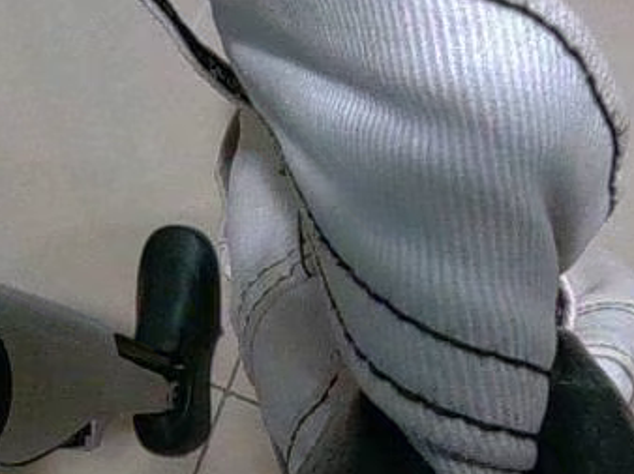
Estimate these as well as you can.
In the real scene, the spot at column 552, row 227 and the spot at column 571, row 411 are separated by 16 millimetres, point to point.
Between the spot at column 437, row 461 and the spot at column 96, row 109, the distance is 660 millimetres.
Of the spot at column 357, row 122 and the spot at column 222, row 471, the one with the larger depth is the spot at column 222, row 471.
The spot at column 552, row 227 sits 62 millimetres from the camera.
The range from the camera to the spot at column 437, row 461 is 61 millimetres.
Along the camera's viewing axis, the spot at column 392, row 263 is 63 millimetres out.
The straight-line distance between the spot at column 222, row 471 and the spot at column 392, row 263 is 634 millimetres.
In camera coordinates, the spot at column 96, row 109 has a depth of 678 millimetres.
